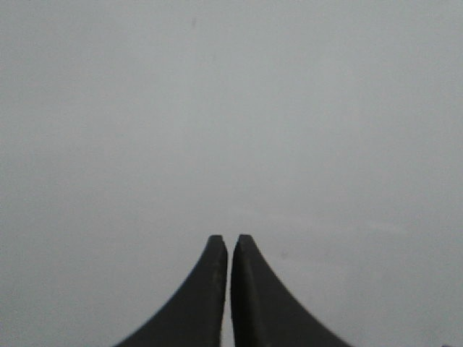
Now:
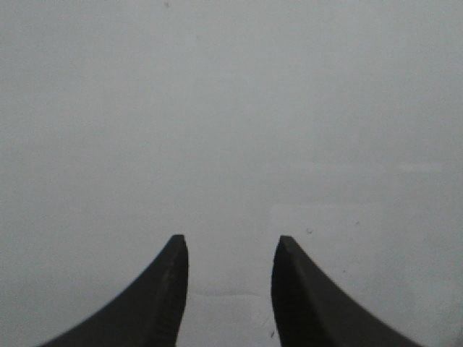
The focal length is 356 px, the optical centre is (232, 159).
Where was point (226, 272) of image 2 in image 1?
hidden
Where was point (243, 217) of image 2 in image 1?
[228, 231]
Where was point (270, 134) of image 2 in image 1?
[261, 162]
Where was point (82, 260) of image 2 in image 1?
[76, 251]
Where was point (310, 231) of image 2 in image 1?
[286, 252]
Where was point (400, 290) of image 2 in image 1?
[359, 319]
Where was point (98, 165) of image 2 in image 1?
[106, 167]
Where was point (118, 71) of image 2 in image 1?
[139, 91]
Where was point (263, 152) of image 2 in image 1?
[253, 176]
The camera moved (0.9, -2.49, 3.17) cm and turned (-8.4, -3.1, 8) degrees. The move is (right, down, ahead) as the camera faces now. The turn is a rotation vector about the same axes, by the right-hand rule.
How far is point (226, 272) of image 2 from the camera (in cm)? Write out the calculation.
Same point in image 1: hidden, so can't triangulate
Depth ≈ 23.4 cm
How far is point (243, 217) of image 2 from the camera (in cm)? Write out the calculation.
Same point in image 1: (228, 231)
Lens distortion: small
With the camera's turn undone = (228, 231) rotated by (8.4, 3.1, -8) degrees = (253, 177)
Shift in y = 177 - 217 = -40 px
Pixels from centre = 177 - 159 = 18 px
Depth = (focal length * move down - pixels from centre * move ahead) / shift = (356 * (-2.49) - 18 * 3.17) / (-40) = (-886.44 - 57.06) / (-40) = -943.5 / (-40) = 23.6 cm
